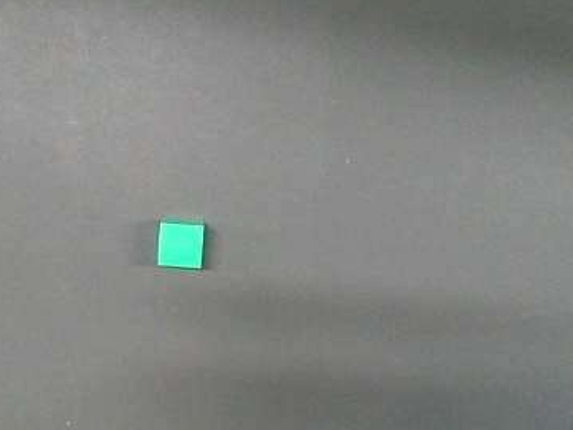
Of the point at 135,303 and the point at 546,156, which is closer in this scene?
the point at 135,303

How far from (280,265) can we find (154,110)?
16.9 cm

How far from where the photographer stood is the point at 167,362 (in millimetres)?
529

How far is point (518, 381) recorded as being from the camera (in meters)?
0.575

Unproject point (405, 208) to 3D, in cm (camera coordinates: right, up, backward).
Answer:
(10.0, 0.4, -54.7)

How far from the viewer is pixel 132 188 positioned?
20.21 inches

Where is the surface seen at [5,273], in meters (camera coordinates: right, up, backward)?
(-0.242, -0.050, -0.503)

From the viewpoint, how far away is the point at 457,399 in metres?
0.569

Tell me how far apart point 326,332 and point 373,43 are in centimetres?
24.7

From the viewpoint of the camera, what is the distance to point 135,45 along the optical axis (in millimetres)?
504

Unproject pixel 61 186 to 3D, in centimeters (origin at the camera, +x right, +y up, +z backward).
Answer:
(-19.0, 2.5, -50.5)

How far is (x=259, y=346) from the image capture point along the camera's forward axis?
0.539 m

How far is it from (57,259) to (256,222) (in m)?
0.174

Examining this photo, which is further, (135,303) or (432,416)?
(432,416)

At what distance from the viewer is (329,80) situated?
529 millimetres

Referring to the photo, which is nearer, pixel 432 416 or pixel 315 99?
pixel 315 99

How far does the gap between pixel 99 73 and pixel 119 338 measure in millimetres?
226

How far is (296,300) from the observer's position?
21.28 inches

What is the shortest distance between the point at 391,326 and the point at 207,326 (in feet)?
0.535

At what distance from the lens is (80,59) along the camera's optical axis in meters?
0.499

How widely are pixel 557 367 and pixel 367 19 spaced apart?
0.352 metres
